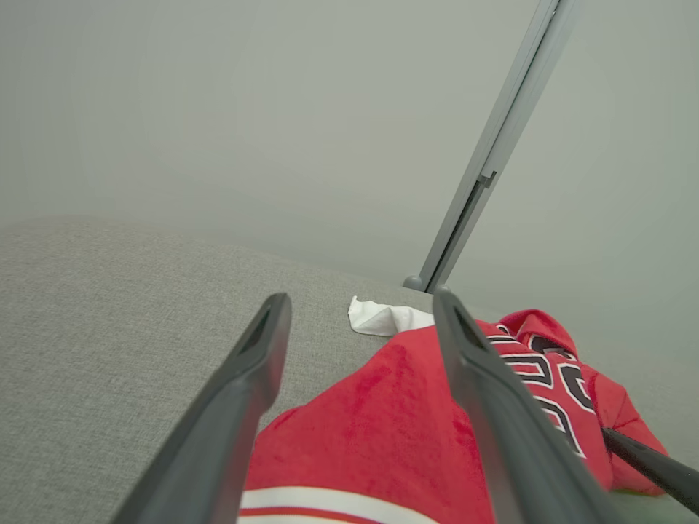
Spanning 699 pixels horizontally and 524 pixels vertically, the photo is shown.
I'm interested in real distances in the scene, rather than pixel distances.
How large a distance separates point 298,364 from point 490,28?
622 millimetres

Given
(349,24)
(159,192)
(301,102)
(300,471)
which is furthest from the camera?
(159,192)

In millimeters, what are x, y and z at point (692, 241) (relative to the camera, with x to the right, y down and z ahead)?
(755, -46, 728)

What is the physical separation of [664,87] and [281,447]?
84.6 centimetres

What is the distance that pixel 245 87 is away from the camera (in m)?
0.636

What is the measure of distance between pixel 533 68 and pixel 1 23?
893mm

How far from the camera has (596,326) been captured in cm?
83.1

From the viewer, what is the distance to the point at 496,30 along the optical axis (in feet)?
1.922

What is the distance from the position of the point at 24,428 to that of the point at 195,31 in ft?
2.057

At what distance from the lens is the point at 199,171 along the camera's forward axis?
2.300 feet

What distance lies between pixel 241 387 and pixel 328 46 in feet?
2.151

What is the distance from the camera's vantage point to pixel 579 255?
75.5cm

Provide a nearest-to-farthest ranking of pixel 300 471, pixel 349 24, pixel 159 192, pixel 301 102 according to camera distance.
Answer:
1. pixel 300 471
2. pixel 349 24
3. pixel 301 102
4. pixel 159 192

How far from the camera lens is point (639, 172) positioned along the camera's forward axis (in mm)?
673

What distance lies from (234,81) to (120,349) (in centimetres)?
53.8

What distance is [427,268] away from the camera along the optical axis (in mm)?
786

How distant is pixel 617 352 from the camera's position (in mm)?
466

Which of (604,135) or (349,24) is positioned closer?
(349,24)

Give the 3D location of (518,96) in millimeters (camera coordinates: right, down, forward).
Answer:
(302, -296, 630)

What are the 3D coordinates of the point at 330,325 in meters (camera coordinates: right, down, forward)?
(-0.017, 0.058, 0.322)

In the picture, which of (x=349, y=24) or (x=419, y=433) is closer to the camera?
(x=419, y=433)

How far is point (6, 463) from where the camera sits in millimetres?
164

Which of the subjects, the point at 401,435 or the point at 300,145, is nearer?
the point at 401,435
